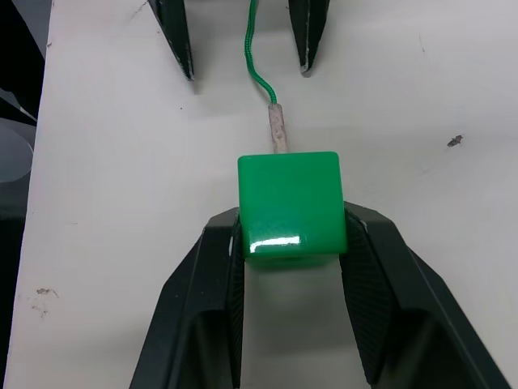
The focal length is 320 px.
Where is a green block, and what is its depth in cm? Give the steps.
Location: (292, 215)
Edges: (239, 213), (343, 205)
Size in pixels = √((343 − 239)² + (213 − 205)²) = 104 px
Real size ≈ 2.7 cm
Depth = focal length × real size / size in pixels = 320 × 2.7 / 104 = 8.3 cm
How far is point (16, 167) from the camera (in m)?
0.264
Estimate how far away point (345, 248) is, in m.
0.079
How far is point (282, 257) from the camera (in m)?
0.079
